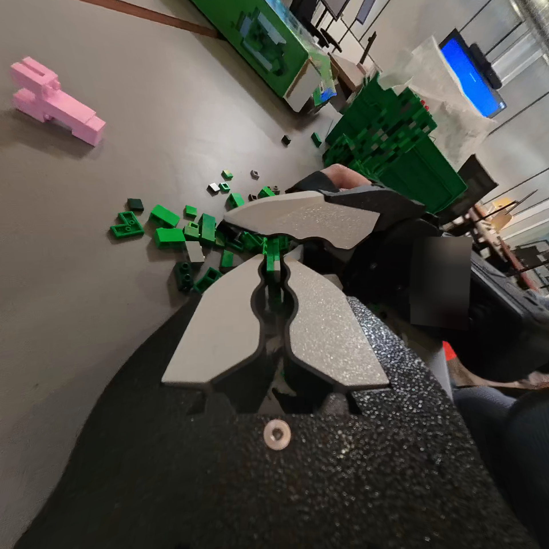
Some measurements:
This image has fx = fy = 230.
Camera-wise, the surface at (x=216, y=306) or the surface at (x=271, y=385), which is closer?
=> the surface at (x=216, y=306)
How far apart, point to point, are the surface at (x=57, y=145) and the surface at (x=3, y=128)?
=> 21mm
Camera distance of the surface at (x=299, y=273)?
=> 109mm
Is the distance from the camera to the surface at (x=3, y=128) smaller than the distance from the camera to the surface at (x=138, y=7)? Answer yes or no.
=> yes
What's the range from the camera to the surface at (x=365, y=132)?
=> 346mm
Please tell me the depth of the surface at (x=57, y=145) as seen from the camera.
=> 138mm
